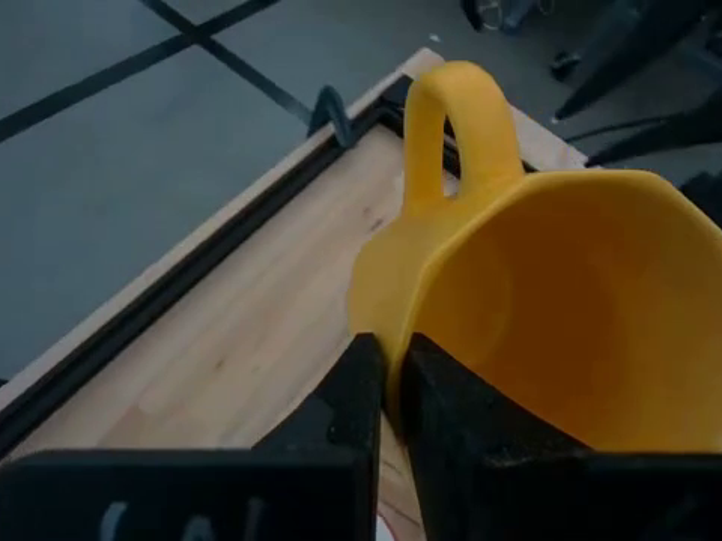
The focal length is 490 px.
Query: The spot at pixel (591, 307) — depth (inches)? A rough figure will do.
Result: 6in
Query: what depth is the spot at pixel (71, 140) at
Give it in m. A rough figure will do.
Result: 1.42m
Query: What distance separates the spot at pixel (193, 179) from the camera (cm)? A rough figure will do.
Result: 148cm
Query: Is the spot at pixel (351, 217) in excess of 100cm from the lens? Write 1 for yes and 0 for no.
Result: 0
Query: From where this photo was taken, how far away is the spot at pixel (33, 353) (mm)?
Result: 1110mm
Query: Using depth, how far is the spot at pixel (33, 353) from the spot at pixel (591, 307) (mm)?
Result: 1285mm
